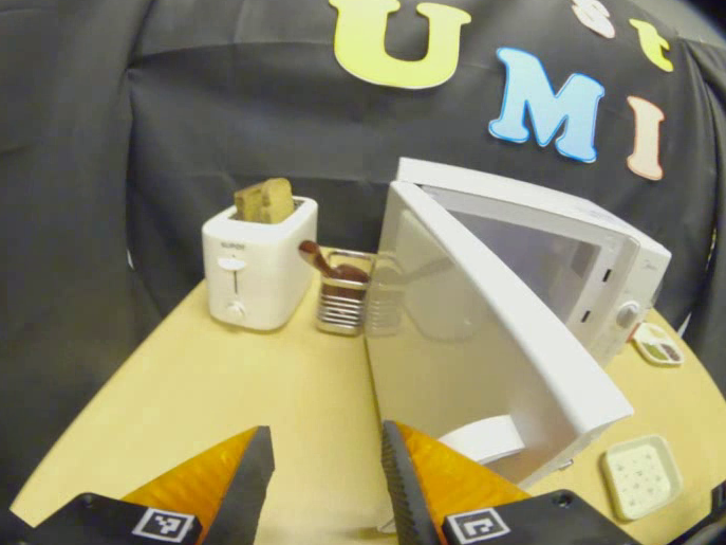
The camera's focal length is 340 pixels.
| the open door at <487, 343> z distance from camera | 6.4 in |
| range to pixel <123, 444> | 10.1 in |
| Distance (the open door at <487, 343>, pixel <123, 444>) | 15.1 in |
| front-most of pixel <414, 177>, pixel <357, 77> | pixel <414, 177> |
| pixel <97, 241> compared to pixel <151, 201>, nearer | pixel <97, 241> |
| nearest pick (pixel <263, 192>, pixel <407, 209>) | pixel <407, 209> |
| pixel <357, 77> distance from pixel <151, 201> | 25.6 in |
